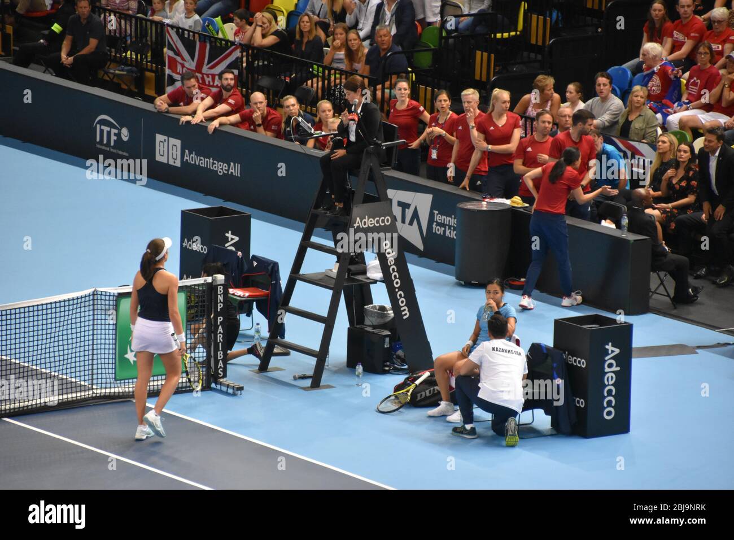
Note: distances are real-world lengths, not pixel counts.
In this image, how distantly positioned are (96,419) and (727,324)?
6938mm

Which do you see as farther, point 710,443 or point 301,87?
point 301,87

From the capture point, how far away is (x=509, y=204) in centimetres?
1448

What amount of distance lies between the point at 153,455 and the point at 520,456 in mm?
3009

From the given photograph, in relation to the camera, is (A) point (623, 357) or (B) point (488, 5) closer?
(A) point (623, 357)

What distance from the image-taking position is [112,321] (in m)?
10.6

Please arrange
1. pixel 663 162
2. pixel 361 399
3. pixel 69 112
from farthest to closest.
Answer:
pixel 69 112, pixel 663 162, pixel 361 399

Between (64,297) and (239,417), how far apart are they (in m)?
1.93

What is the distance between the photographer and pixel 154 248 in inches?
374

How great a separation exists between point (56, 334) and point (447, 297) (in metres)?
4.95

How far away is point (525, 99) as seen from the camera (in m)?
16.3

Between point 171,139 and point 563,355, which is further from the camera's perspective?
point 171,139

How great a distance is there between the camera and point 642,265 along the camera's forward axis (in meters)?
13.3

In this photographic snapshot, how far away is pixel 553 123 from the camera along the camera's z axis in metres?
15.9

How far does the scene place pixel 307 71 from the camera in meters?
19.2

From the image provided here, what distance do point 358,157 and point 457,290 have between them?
11.9 ft

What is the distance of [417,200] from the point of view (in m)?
15.7

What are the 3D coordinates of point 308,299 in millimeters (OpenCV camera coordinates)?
(-700, 355, 13906)

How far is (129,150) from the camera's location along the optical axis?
1980 centimetres

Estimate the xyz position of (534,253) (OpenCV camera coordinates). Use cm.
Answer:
(194, -19, 1347)

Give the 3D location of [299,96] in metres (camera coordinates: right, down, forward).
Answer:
(-1.04, -2.68, 17.92)

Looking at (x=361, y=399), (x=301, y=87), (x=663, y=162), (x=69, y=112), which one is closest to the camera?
(x=361, y=399)

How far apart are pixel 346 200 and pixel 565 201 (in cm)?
314
